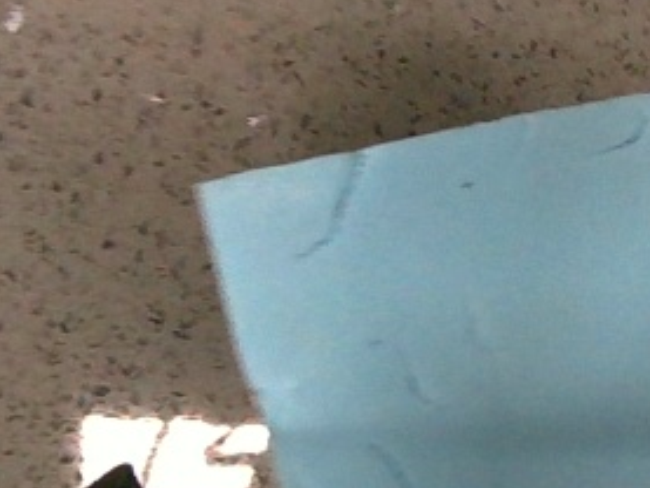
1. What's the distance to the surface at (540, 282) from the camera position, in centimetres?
The surface at (540, 282) sits about 10.9 centimetres away.
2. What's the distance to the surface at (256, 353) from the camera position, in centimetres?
The surface at (256, 353) sits about 10.9 centimetres away.
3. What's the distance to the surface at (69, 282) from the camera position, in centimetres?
The surface at (69, 282) sits about 22.6 centimetres away.
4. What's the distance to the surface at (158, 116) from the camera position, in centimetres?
The surface at (158, 116) sits about 22.5 centimetres away.
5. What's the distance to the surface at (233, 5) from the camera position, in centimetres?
The surface at (233, 5) sits about 22.5 centimetres away.
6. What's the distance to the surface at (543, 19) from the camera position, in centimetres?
The surface at (543, 19) sits about 22.3 centimetres away.
